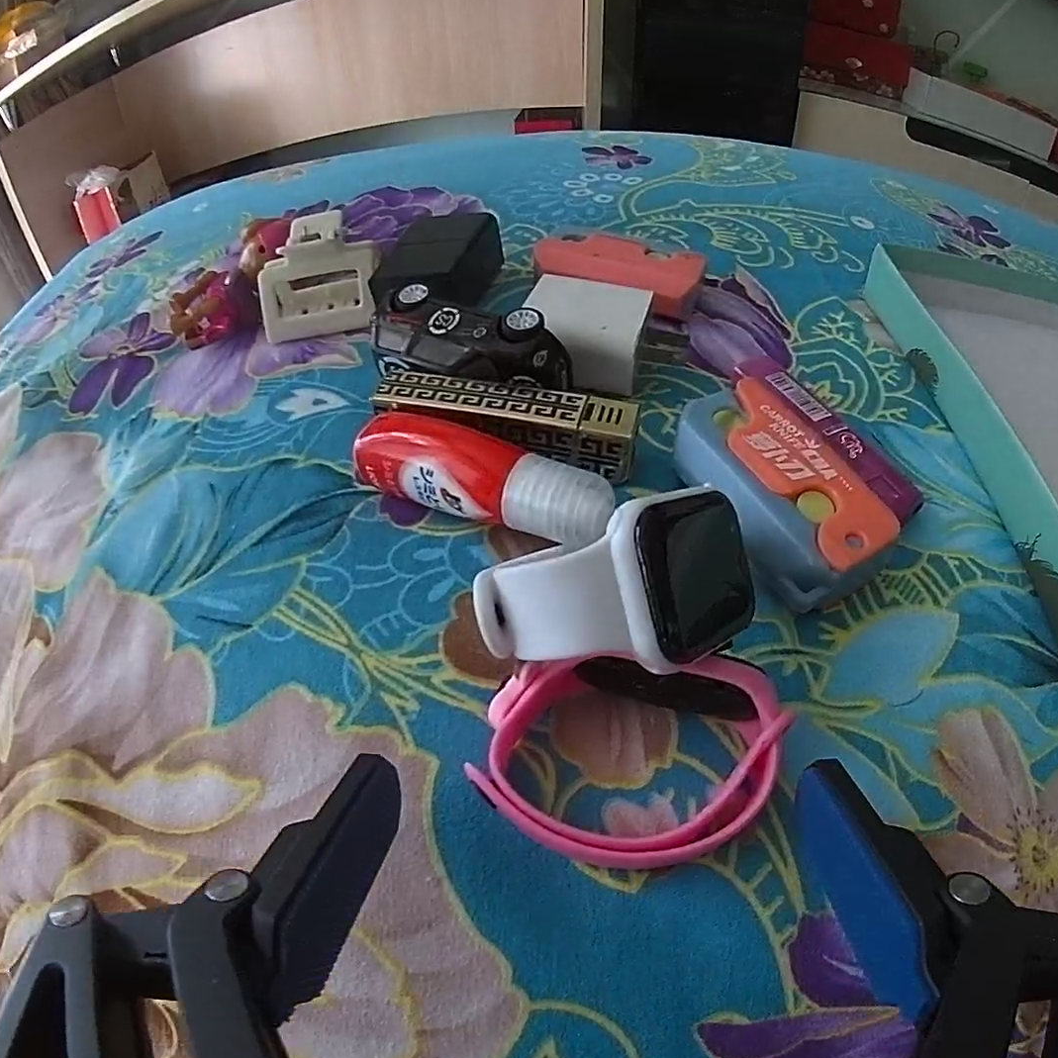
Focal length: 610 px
Hey, can you tell me if the white watch at (x=661, y=589) is narrower than 10 mm? No.
what's the camera-frame offset from the white watch at (x=661, y=589) to the pink watch at (x=721, y=687) (left/right, up/down, forward/back)? Measure in mm. Right: 16 mm, down: 21 mm, forward: 22 mm.
